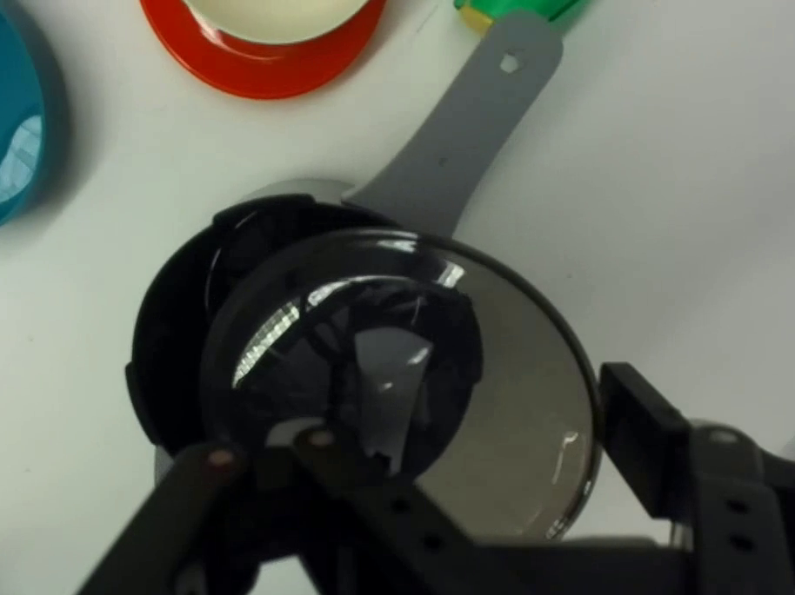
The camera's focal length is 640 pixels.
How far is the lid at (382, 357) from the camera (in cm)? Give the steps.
Real size ≈ 10.0 cm
Edges: (227, 297), (595, 439)
Size in pixels = √((595 − 227)² + (439 − 297)²) = 394 px
Depth = focal length × real size / size in pixels = 640 × 10.0 / 394 = 16.2 cm
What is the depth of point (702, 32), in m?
0.250
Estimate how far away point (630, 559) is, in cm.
9.3
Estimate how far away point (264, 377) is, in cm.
15.9
